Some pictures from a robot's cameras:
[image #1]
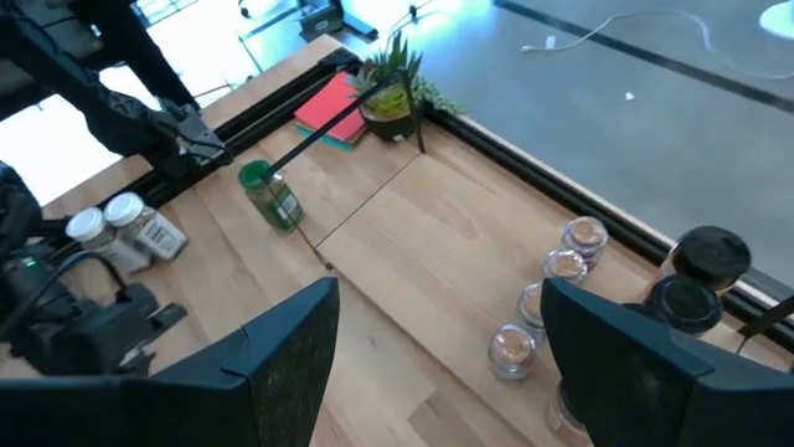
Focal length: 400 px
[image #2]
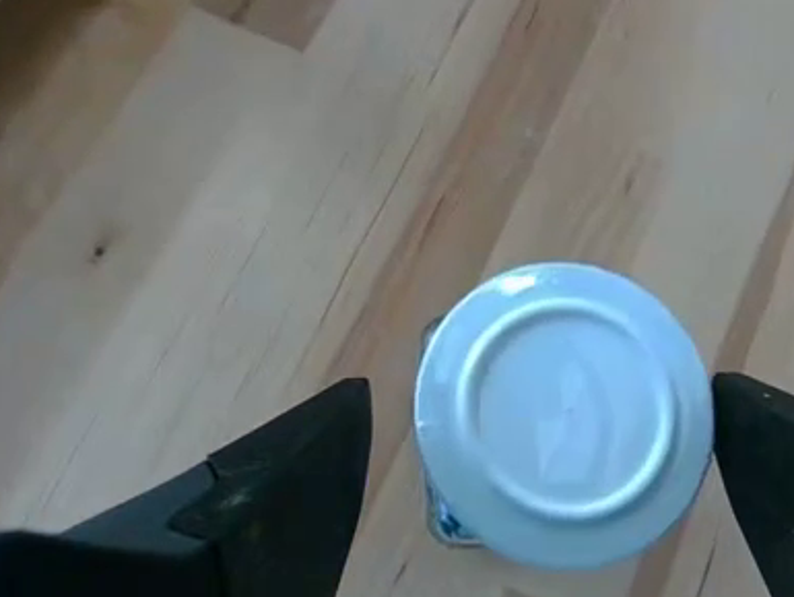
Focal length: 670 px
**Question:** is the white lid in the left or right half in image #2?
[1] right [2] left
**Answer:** 1

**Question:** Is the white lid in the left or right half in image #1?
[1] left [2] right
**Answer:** 1

